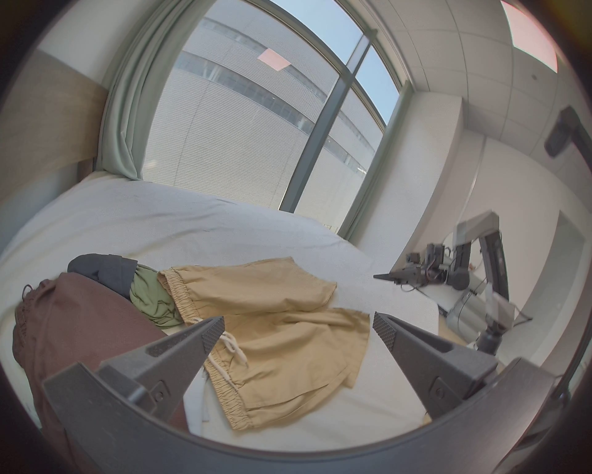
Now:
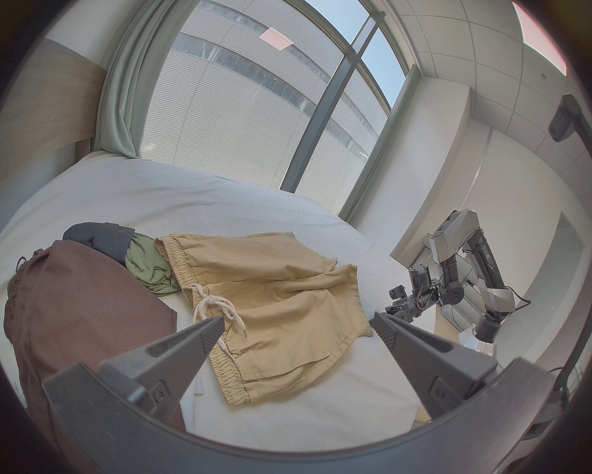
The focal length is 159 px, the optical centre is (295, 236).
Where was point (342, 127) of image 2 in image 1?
[339, 144]
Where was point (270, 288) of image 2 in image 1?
[271, 318]
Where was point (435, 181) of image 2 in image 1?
[433, 193]
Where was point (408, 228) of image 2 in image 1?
[408, 241]
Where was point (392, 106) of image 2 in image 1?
[387, 122]
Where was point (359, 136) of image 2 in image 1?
[356, 152]
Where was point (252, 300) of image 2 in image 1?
[253, 331]
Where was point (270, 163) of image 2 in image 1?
[270, 182]
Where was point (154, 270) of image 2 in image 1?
[157, 304]
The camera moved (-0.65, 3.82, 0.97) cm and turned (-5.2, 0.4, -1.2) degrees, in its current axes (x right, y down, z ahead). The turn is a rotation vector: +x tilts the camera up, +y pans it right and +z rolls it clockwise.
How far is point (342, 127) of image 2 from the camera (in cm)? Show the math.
Same point in image 1: (339, 144)
Lens distortion: too large to triangulate
Estimated depth: about 146.1 cm
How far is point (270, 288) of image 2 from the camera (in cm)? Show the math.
Same point in image 1: (271, 318)
Lens distortion: too large to triangulate
Estimated depth: about 32.8 cm
